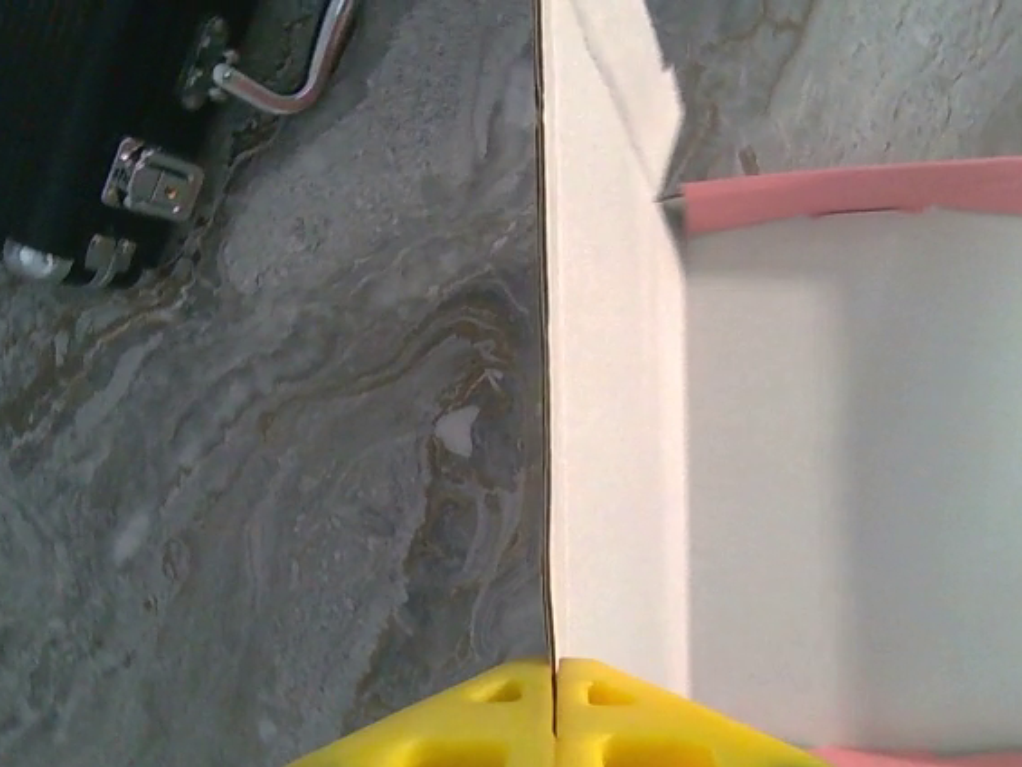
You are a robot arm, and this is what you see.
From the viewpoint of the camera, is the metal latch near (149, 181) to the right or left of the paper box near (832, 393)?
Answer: Left.
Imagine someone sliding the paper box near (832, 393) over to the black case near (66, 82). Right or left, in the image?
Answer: Left.
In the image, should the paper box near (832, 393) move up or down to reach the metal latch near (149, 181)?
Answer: Up.
